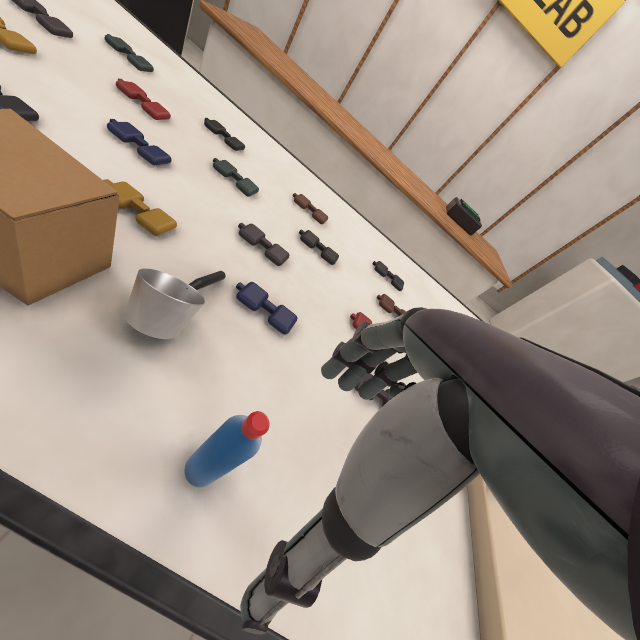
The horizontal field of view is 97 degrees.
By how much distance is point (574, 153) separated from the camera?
319.2 centimetres

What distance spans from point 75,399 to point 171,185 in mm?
596

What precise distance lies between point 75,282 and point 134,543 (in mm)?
402

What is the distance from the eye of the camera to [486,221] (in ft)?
12.581

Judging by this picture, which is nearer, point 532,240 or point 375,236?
point 375,236

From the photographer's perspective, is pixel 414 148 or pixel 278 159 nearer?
pixel 278 159

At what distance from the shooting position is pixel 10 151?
1.187 feet

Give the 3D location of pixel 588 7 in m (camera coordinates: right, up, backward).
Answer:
(2.445, 2.845, -2.574)

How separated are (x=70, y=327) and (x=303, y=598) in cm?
50.9

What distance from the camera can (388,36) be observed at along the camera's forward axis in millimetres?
3133

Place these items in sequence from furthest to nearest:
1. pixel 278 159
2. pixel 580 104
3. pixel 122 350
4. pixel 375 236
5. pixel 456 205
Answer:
pixel 580 104 > pixel 456 205 > pixel 375 236 > pixel 278 159 > pixel 122 350

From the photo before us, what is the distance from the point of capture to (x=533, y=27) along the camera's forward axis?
273.7cm

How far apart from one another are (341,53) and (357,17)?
33.2 centimetres

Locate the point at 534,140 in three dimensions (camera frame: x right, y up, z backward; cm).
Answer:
(245.4, 205.4, -323.5)

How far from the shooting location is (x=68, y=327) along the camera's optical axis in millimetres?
433

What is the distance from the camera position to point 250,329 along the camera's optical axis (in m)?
0.626

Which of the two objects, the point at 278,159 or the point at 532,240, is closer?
the point at 278,159

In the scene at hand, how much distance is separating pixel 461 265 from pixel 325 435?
2686 millimetres

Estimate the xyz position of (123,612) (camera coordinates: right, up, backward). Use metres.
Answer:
(-0.557, -0.829, -0.801)

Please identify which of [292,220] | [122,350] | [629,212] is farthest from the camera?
[629,212]

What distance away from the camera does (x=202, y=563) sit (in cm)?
36.6

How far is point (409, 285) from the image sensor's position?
49.96 inches

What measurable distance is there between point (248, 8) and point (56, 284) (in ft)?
15.453
